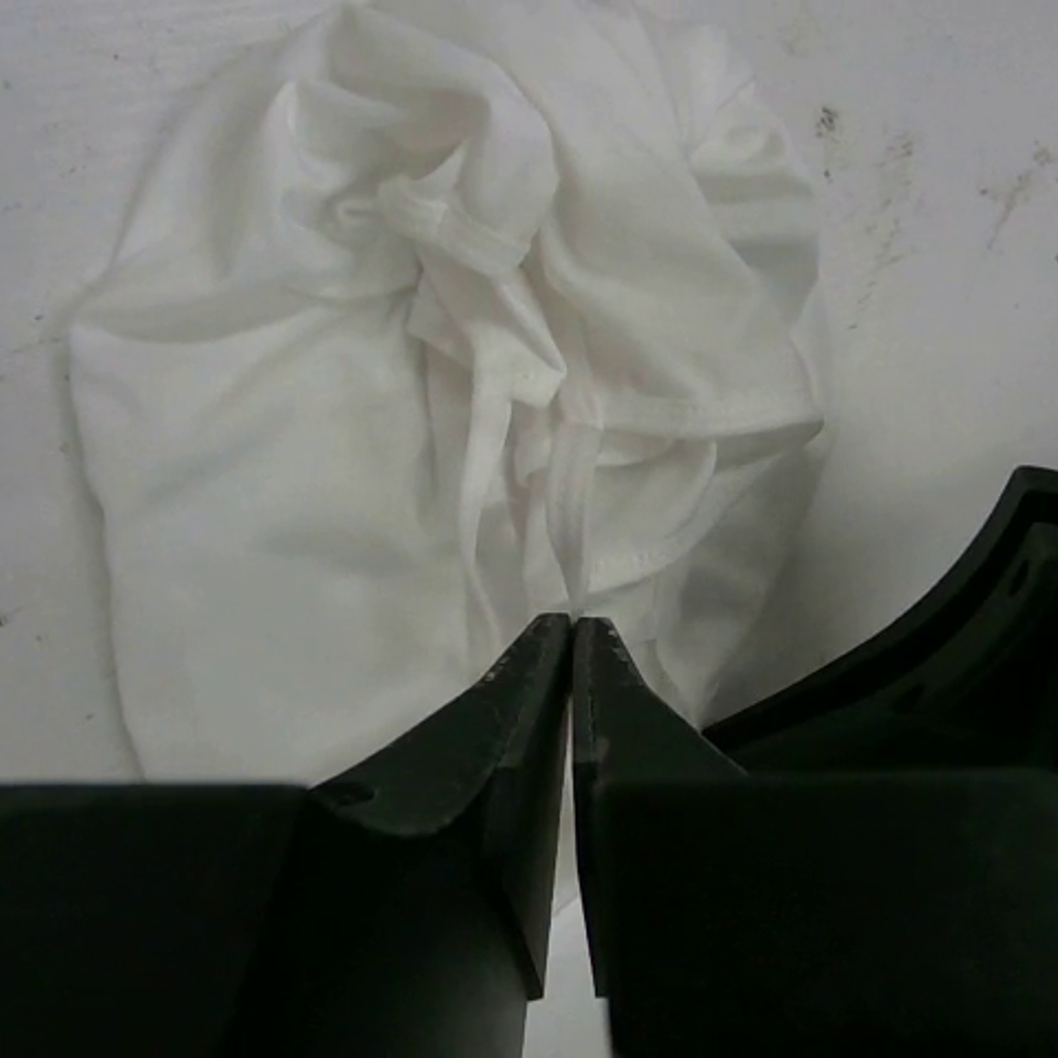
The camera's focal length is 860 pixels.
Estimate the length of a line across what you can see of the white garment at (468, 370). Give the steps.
Real size ≈ 20.5 cm
Edge pixels: (76, 431), (823, 315)
Apparent size = √((823 − 76)² + (431 − 315)²) = 756 px
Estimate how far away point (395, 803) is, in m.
0.071
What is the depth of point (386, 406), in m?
0.205
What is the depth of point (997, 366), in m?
0.296
